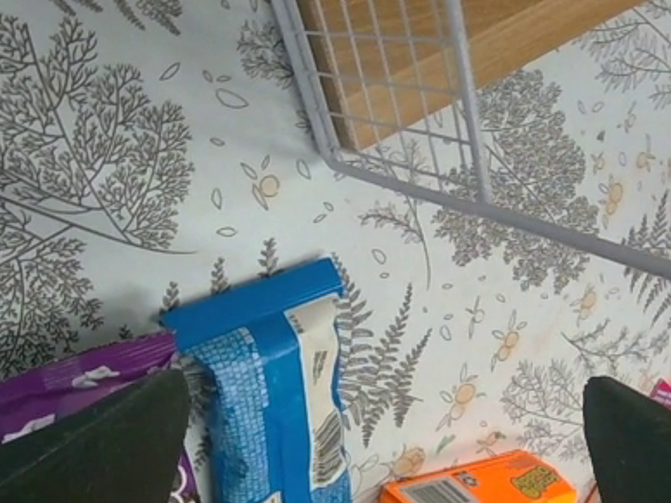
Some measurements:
- depth reading for the point at (x=474, y=263): 305 millimetres
- more remote of the point at (x=530, y=123) and the point at (x=175, y=203): The point at (x=530, y=123)
- the point at (x=14, y=460) depth (from camera): 95 millimetres
- the point at (x=519, y=215) depth estimate: 168 millimetres
- distance camera to the point at (x=99, y=289): 216 millimetres
- the point at (x=63, y=11) distance from viewpoint: 190 millimetres
